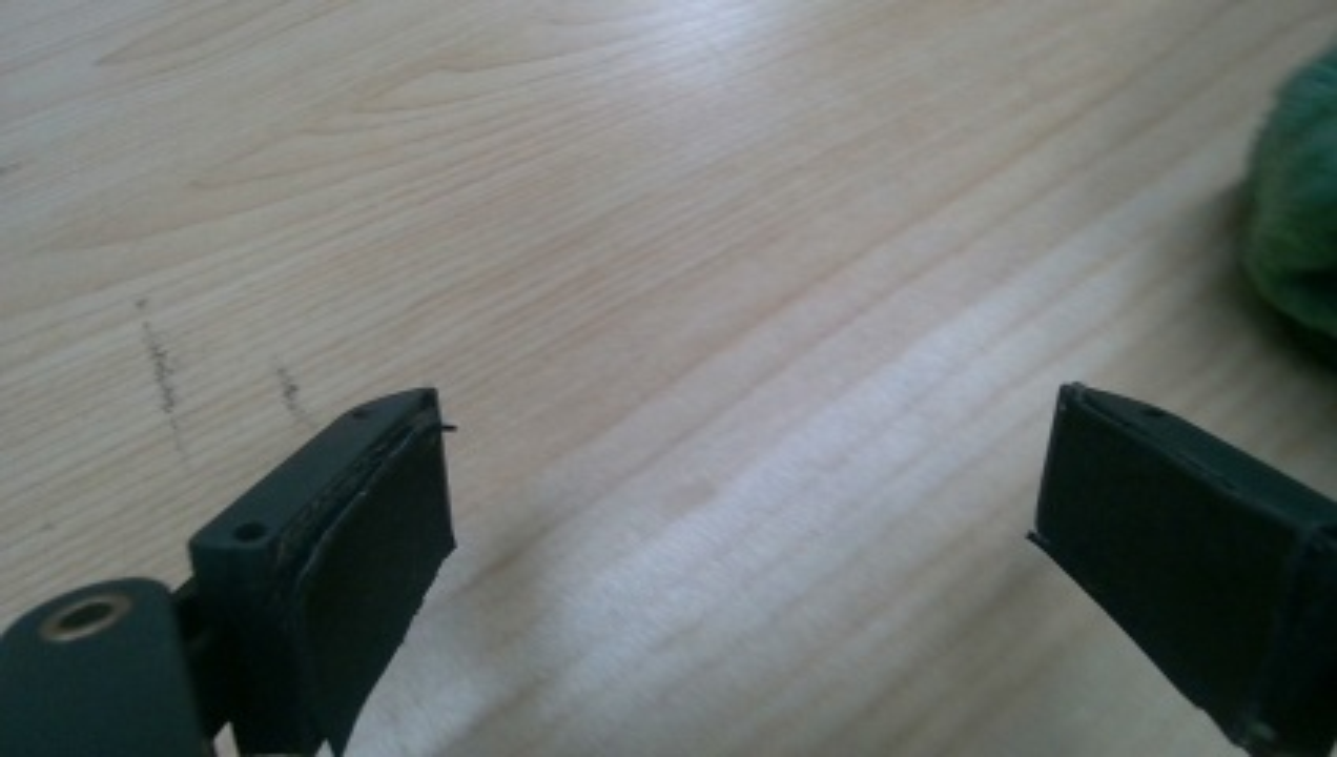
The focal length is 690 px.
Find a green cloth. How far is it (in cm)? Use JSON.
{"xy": [1294, 171], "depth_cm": 11.7}
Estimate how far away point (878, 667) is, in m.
0.11
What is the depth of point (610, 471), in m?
0.12
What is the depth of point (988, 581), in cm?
11.3
